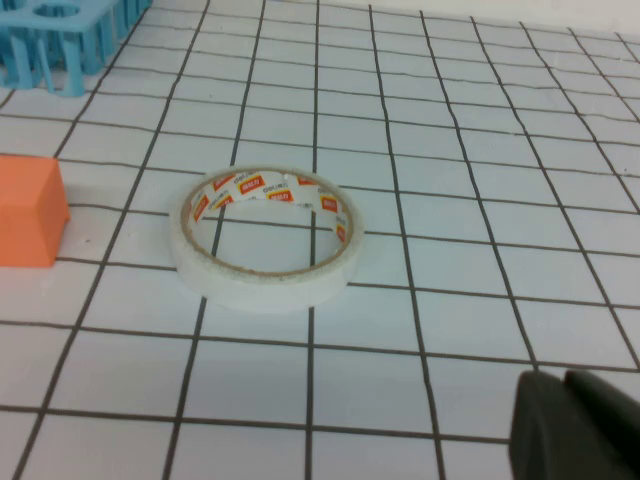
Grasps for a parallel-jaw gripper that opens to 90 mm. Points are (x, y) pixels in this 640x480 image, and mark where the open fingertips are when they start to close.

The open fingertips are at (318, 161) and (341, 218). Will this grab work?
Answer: No

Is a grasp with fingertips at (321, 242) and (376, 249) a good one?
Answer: Yes

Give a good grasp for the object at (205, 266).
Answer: [[317, 243], [379, 248]]

